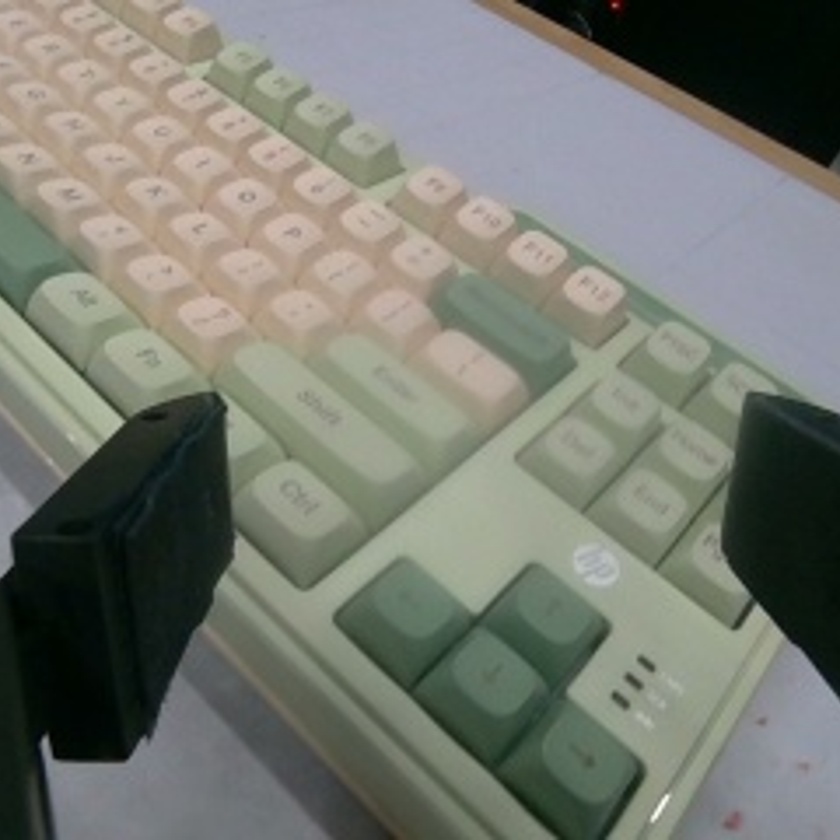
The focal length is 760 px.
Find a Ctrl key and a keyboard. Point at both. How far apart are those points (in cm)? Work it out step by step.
Ctrl key: at (299, 523), depth: about 14.3 cm
Keyboard: at (155, 232), depth: about 19.5 cm
Gap across the image: about 8.1 cm
Depth gap = 19.5 - 14.3 = 5.2 cm
Total distance = sqrt(gap across the image^2 + depth gap^2) = sqrt(8.1^2 + 5.2^2) = 9.6 cm
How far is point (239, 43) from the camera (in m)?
0.254
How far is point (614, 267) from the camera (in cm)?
22.9
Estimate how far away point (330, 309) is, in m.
0.191
